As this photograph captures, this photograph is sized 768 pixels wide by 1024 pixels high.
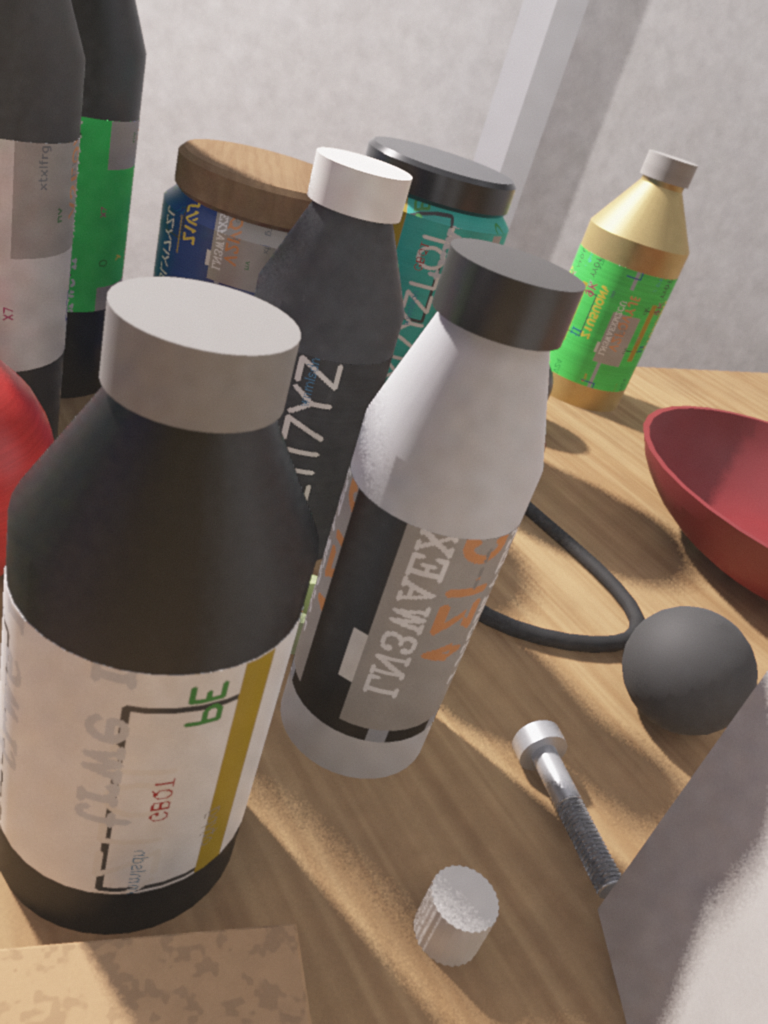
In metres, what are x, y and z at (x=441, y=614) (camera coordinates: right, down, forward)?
(0.014, 0.025, 0.192)

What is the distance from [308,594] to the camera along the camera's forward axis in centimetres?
26.8

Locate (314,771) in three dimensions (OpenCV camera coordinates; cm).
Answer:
(-1.9, 7.1, 21.9)

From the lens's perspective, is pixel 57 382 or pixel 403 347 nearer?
pixel 57 382

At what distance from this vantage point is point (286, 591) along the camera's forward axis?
0.446 feet

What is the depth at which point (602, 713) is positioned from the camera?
0.894 feet

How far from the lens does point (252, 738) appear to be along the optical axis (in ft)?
0.51

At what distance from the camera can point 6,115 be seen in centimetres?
23.0

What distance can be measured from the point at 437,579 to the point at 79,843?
9.1cm

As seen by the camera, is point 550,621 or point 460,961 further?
point 550,621

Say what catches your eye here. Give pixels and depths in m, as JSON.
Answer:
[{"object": "bottle", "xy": [428, 511], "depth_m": 0.176}, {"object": "cap", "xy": [455, 915], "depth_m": 0.178}]

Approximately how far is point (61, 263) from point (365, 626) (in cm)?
17.2

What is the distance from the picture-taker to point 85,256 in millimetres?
320

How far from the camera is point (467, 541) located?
18.0cm

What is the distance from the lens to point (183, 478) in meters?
0.12

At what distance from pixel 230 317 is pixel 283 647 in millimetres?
60

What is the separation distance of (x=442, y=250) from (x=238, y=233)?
0.10 m

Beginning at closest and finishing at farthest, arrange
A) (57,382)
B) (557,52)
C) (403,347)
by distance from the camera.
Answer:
(57,382) < (403,347) < (557,52)
